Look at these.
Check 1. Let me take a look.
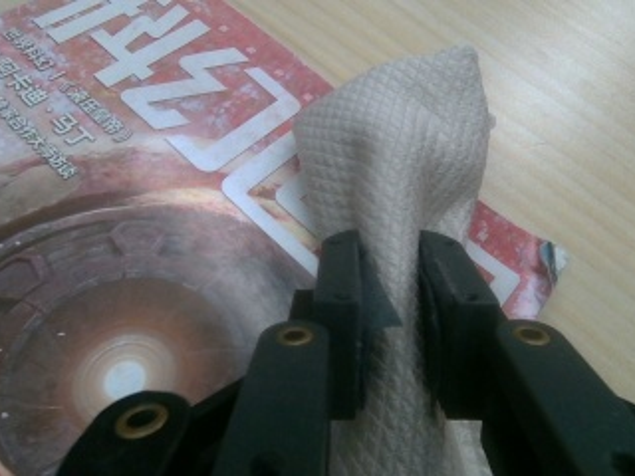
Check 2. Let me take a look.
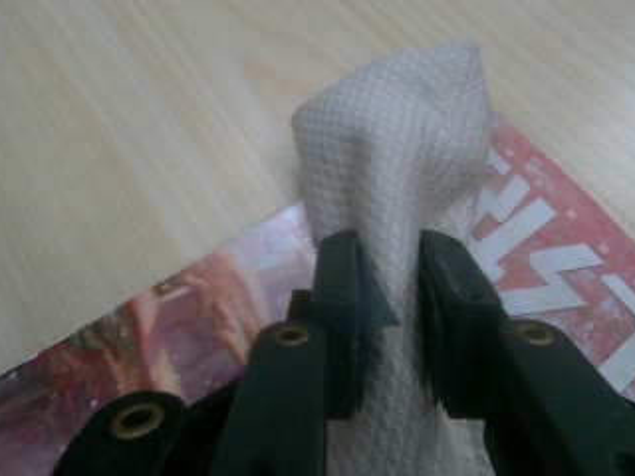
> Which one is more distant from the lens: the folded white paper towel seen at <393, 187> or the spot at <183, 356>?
the spot at <183, 356>
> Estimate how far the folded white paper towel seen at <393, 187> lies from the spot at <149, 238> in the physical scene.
7.7 centimetres
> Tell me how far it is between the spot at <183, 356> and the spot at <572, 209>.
11.7 centimetres
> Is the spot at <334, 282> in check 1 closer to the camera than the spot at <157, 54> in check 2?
yes
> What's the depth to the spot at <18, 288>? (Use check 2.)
12.1 centimetres
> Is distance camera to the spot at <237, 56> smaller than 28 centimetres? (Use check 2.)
yes
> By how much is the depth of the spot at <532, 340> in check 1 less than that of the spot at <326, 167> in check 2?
3.0 centimetres
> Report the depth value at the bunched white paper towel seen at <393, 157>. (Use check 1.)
8.9 centimetres
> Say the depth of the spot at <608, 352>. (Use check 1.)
12.1 centimetres
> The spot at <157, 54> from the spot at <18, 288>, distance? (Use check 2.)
9.0 centimetres
